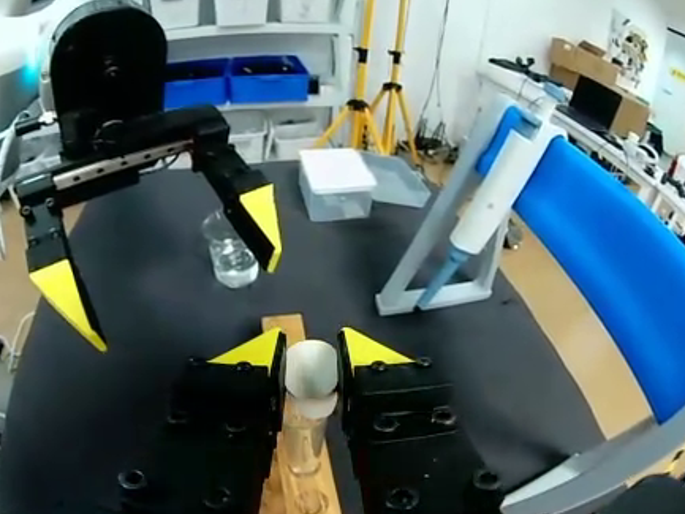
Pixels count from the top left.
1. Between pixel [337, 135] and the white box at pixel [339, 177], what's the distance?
67.8 inches
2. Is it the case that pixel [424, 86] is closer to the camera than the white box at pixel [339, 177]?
nope
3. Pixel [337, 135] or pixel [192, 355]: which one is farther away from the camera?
pixel [337, 135]
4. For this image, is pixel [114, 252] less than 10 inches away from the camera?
nope
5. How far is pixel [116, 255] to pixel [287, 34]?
78.6 inches
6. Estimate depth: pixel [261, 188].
6.4 inches
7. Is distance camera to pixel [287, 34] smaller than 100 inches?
yep
